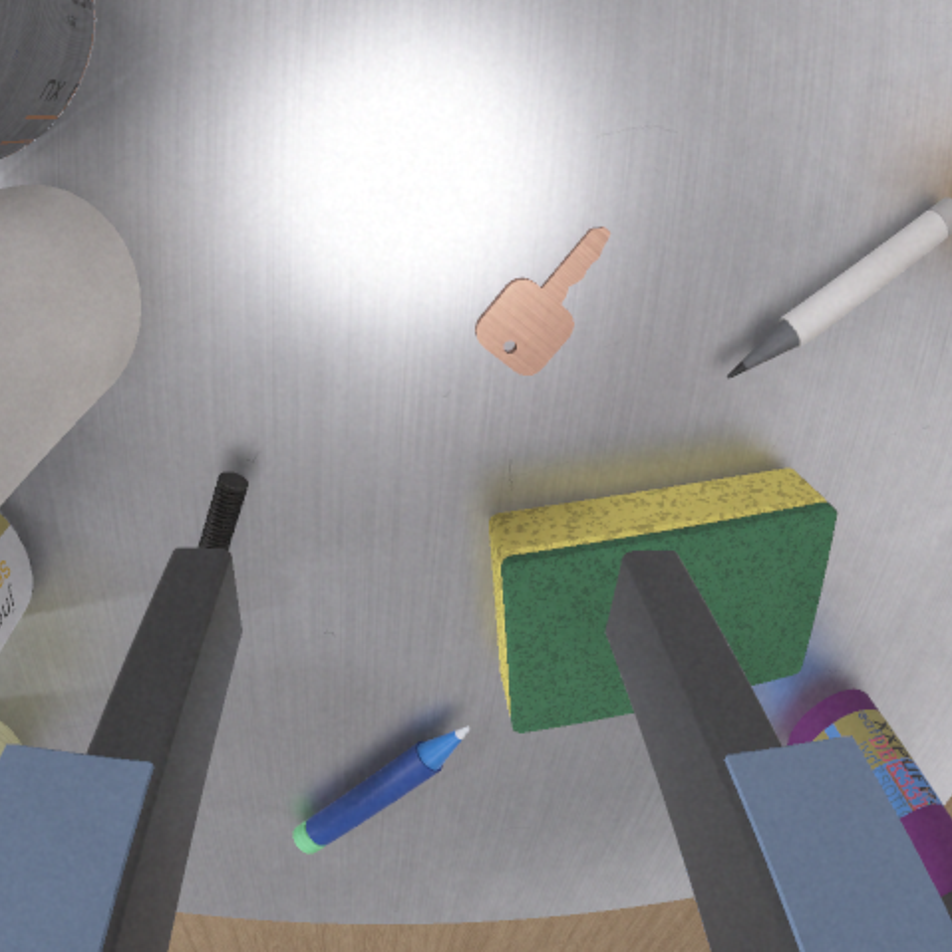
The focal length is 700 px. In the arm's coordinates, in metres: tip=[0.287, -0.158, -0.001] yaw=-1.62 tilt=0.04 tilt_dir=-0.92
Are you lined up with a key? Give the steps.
Key: at (537, 311)
Where the gripper would land: (406, 416)
Error right in the picture ~ 0.037 m
Error up in the picture ~ 0.035 m
Picture right, in the arm's axes = (cos(yaw), sin(yaw)) = (cos(-1.62), sin(-1.62)) = (-0.049, -0.999)
Picture up, in the arm's axes = (-sin(yaw), cos(yaw)) = (0.999, -0.049)
Move = error right * picture right + error up * picture up = 0.037 * (-0.049, -0.999) + 0.035 * (0.999, -0.049) = (0.033, -0.039) m
New position = tip + move = (0.287, -0.158) + (0.033, -0.039) = (0.320, -0.197) m
Length of the move = sqrt(0.033**2 + (-0.039)**2) = 0.051 m
Lined up (within 0.02 m)? 0.051 >= 0.02, so no
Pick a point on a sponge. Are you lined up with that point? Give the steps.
Sponge: at (720, 539)
Where the gripper would land: (406, 416)
Error right in the picture ~ 0.095 m
Error up in the picture ~ -0.026 m
Picture right, in the arm's axes = (cos(yaw), sin(yaw)) = (cos(-1.62), sin(-1.62)) = (-0.049, -0.999)
Picture up, in the arm's axes = (-sin(yaw), cos(yaw)) = (0.999, -0.049)
Move = error right * picture right + error up * picture up = 0.095 * (-0.049, -0.999) + (-0.026) * (0.999, -0.049) = (-0.031, -0.094) m
New position = tip + move = (0.287, -0.158) + (-0.031, -0.094) = (0.256, -0.252) m
Length of the move = sqrt((-0.031)**2 + (-0.094)**2) = 0.099 m
Lined up (within 0.02 m)? 0.099 >= 0.02, so no
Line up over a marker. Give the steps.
Marker: at (857, 283)
Where the gripper would land: (406, 416)
Error right in the picture ~ 0.143 m
Error up in the picture ~ 0.053 m
Picture right, in the arm's axes = (cos(yaw), sin(yaw)) = (cos(-1.62), sin(-1.62)) = (-0.049, -0.999)
Picture up, in the arm's axes = (-sin(yaw), cos(yaw)) = (0.999, -0.049)
Move = error right * picture right + error up * picture up = 0.143 * (-0.049, -0.999) + 0.053 * (0.999, -0.049) = (0.046, -0.145) m
New position = tip + move = (0.287, -0.158) + (0.046, -0.145) = (0.333, -0.303) m
Length of the move = sqrt(0.046**2 + (-0.145)**2) = 0.152 m
Lined up already (within 0.02 m)? 0.152 >= 0.02, so no
